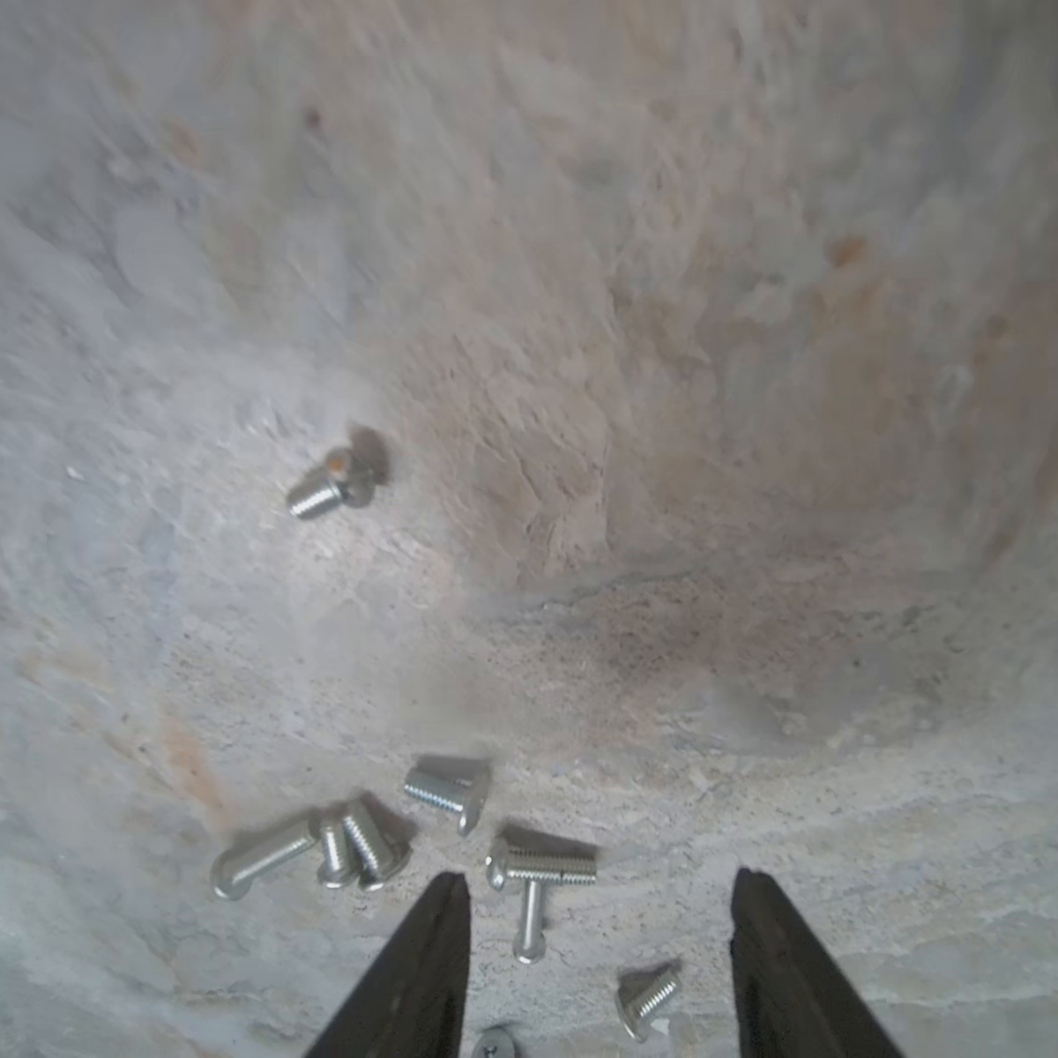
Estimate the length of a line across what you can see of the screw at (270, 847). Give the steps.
Actual size: about 2.4 cm
Opposite edges: (213, 888), (310, 820)
Size in the image = sqrt((310 - 213)^2 + (888 - 820)^2) = 118 px
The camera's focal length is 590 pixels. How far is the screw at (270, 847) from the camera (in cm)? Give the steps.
Distance from the camera = focal length * actual size / size in the image = 590 * 2.4 / 118 = 12.0 cm
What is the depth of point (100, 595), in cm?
10.6
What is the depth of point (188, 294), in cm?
8.7
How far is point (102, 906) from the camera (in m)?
0.14
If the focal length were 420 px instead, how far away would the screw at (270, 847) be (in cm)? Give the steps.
Distance from the camera = focal length * actual size / size in the image = 420 * 2.4 / 118 = 8.5 cm
